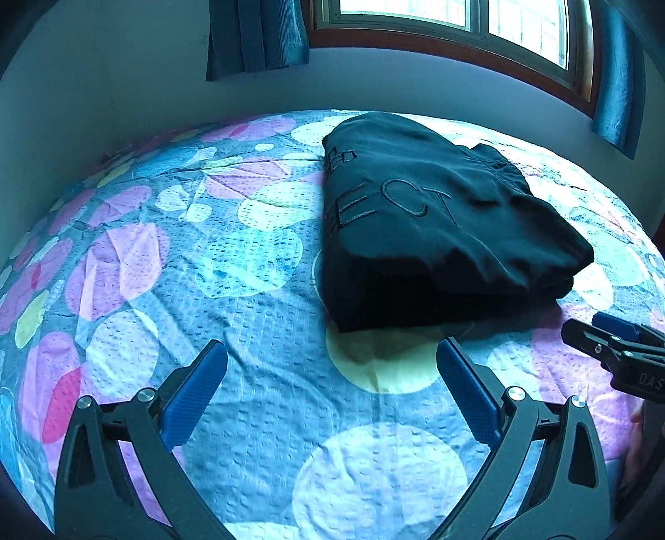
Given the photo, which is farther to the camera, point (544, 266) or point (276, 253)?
point (276, 253)

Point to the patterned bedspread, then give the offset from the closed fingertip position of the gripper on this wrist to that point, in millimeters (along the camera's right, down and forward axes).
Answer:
(207, 270), offset (-111, -33, 81)

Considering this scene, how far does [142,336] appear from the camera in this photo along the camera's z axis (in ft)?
0.515

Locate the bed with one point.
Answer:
(258, 398)

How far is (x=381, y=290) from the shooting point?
149mm

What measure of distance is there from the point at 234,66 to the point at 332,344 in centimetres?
71.2

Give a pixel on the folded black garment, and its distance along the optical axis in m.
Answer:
(432, 224), 0.149 m

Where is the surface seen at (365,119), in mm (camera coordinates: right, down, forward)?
(42, -186, 282)

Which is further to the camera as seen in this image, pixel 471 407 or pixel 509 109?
pixel 509 109

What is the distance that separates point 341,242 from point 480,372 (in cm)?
10.2

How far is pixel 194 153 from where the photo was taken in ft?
1.416

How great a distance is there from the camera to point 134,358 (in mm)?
143

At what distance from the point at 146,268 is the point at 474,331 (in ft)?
1.000

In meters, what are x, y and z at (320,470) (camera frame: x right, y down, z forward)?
(-0.006, 0.104, 0.102)

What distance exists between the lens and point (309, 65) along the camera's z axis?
593mm

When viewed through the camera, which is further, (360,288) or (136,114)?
(136,114)

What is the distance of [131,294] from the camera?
18.9 cm

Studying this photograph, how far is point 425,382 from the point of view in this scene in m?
0.139

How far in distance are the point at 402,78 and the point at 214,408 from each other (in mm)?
852

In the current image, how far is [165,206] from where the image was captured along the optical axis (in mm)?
299
